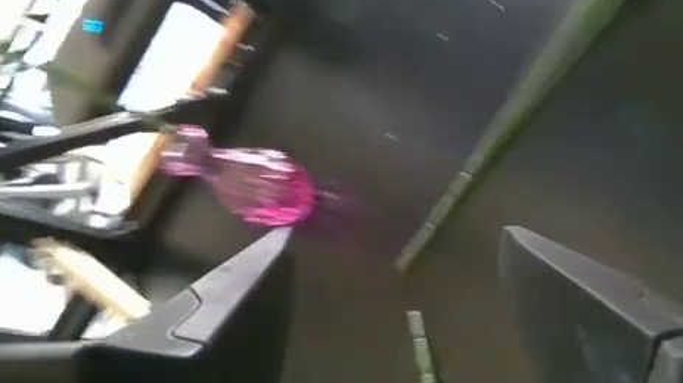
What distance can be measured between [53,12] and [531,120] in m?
3.04

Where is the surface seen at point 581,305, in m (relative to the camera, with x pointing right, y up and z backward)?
(0.038, -0.018, -0.074)

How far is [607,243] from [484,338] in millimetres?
80

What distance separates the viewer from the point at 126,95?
83.4cm

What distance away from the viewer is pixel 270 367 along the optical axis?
0.09 metres

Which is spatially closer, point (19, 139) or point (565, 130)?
point (565, 130)

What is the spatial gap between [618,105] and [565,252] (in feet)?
0.65

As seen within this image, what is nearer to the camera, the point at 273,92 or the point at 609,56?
the point at 609,56

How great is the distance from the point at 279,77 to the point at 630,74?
354 mm

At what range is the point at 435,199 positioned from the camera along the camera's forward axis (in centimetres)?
31.1

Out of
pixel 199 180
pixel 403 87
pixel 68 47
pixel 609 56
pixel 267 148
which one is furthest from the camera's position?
pixel 68 47

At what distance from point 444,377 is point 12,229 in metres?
0.49

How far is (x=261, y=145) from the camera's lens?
0.49 metres

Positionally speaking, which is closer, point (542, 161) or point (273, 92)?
point (542, 161)

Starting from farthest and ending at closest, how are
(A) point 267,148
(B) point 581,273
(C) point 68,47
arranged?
(C) point 68,47
(A) point 267,148
(B) point 581,273

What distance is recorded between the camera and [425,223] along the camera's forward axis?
1.020 ft

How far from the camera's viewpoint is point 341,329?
333 mm

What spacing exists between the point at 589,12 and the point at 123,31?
0.77 m

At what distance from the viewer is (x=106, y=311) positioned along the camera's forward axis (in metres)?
0.63

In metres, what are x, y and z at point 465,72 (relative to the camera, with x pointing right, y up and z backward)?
(0.087, 0.084, -0.329)

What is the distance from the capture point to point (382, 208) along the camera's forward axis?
34.3 cm

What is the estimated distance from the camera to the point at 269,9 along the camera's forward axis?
0.52m

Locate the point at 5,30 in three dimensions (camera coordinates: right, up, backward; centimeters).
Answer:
(-180.3, 86.8, -257.9)
